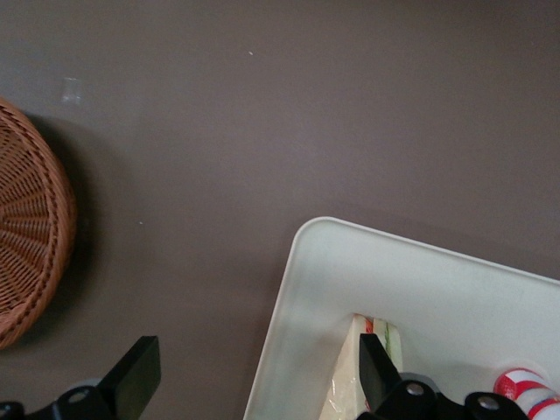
Vertical direction from the tool axis to the sandwich located at (349, 386) in wrist view: Down.
Euclidean distance to the tray located at (420, 280) from fingertips: 23.0 centimeters.
the sandwich located at (349, 386) lateral displacement from the fingertips: 8.0 centimeters to the right.
